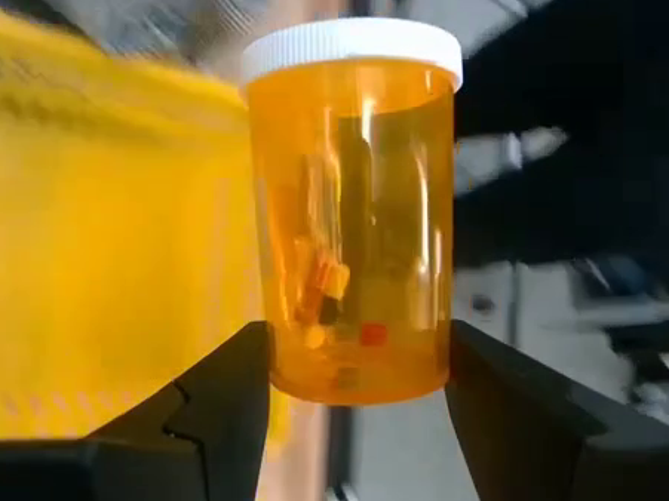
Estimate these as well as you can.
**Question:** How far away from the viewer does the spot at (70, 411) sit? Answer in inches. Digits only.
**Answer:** 6.3

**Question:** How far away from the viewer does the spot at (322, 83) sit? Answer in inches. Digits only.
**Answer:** 3.3

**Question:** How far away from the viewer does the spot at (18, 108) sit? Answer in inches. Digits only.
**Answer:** 5.8

